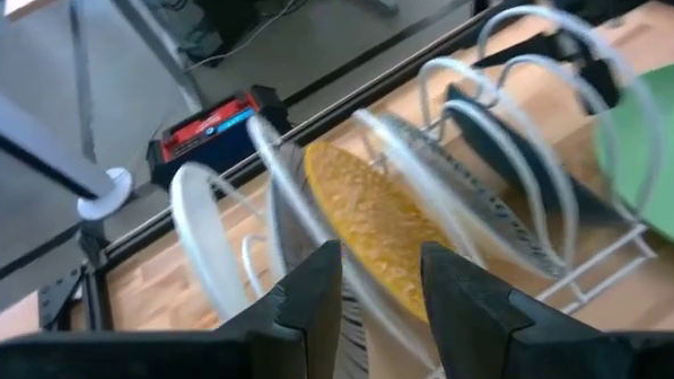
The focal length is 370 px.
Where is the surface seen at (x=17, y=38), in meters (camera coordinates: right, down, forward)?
(-2.667, -1.260, 3.125)

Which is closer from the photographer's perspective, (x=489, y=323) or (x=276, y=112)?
(x=489, y=323)

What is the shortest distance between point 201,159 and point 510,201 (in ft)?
3.738

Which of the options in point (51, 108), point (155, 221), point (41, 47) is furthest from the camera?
point (41, 47)

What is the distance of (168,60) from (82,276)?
1785 mm

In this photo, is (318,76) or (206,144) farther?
(318,76)

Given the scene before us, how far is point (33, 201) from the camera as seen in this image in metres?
1.976

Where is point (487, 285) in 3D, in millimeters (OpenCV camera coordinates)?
(31, 20, 74)

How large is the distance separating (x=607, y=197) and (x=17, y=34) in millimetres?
4300

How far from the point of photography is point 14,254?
1801 mm

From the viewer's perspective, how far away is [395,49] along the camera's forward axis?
186.0cm

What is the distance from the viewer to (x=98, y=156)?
6.652 ft

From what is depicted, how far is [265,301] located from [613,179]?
0.411m

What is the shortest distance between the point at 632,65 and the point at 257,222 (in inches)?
20.36

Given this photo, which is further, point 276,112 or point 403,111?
point 276,112

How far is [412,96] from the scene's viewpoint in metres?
0.521

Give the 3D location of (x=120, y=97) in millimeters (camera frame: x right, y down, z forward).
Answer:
(-1328, -565, 2272)

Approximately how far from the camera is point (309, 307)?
0.214 feet

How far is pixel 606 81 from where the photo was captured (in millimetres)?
276

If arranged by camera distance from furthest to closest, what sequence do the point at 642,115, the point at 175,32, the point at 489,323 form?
1. the point at 175,32
2. the point at 642,115
3. the point at 489,323

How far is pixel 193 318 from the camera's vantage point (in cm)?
42.7

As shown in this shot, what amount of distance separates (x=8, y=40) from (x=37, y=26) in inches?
10.33

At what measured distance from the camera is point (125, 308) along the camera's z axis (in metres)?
0.460
